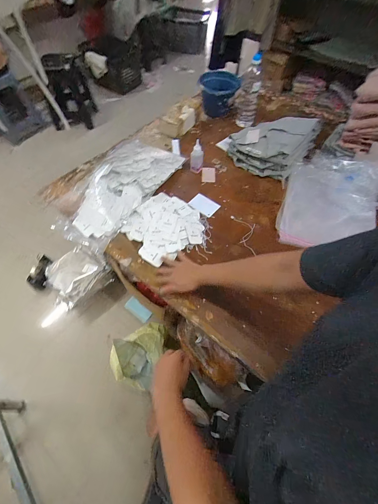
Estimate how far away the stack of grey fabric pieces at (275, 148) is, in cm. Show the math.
Endpoints: (216, 146), (321, 121)
Real size ≈ 43.3 cm
Apparent size = sqrt((321 - 216)^2 + (146 - 121)^2) = 108 px
Focal length ≈ 260 px
Depth = focal length * real size / apparent size = 260 * 43.3 / 108 = 104.2 cm
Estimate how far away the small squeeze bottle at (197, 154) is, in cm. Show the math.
Endpoints: (197, 139), (197, 173)
Real size ≈ 13.0 cm
Apparent size = 173 - 139 = 34 px
Depth = focal length * real size / apparent size = 260 * 13.0 / 34 = 99.4 cm
